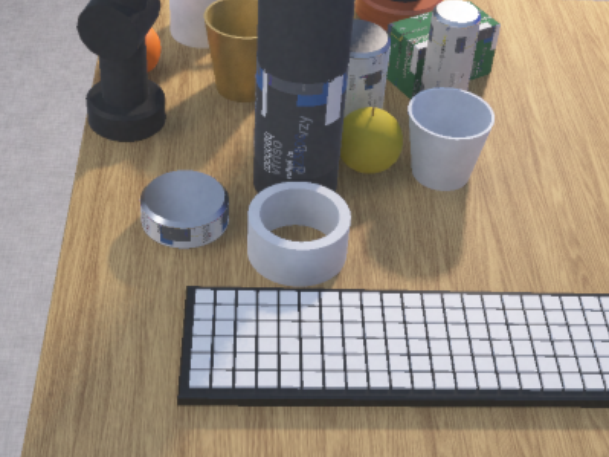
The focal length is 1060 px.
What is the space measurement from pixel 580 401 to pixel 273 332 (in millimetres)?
275

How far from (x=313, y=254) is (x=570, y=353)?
0.819 feet

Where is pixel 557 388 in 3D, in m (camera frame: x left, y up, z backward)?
(-0.220, -0.139, -0.905)

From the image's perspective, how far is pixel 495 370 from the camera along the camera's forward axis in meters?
0.919

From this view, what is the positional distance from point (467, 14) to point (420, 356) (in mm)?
406

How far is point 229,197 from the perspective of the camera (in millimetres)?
1091

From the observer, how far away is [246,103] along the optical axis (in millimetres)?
1213

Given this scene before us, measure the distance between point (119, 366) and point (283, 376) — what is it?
0.467 ft

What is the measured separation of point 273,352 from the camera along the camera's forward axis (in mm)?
919

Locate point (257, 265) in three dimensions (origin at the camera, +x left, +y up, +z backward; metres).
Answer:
(0.045, -0.035, -1.009)

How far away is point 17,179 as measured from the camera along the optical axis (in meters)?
2.199

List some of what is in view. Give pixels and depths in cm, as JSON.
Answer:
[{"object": "can", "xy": [185, 210], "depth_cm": 102.1}, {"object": "cup", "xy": [452, 119], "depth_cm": 113.7}]

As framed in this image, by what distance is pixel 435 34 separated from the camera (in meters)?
1.136

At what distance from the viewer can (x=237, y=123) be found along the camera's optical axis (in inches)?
46.65

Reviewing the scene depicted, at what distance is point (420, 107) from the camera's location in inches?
44.00
